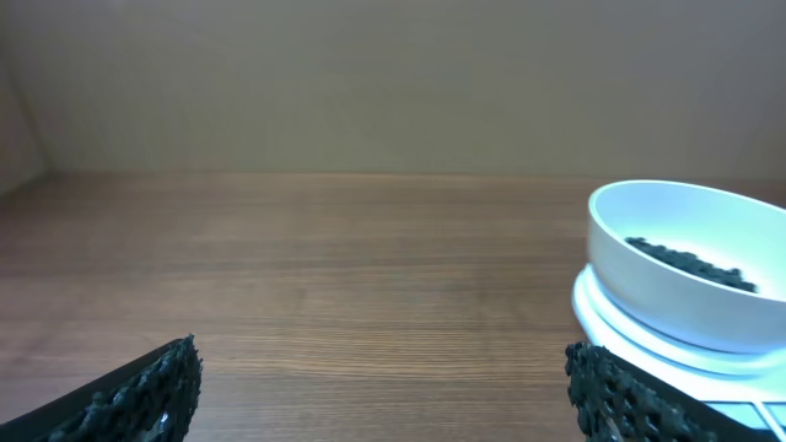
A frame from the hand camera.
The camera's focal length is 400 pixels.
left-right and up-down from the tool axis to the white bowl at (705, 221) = 27.8 cm to the right / 8.2 cm down.
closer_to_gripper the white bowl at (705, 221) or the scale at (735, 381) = The scale.
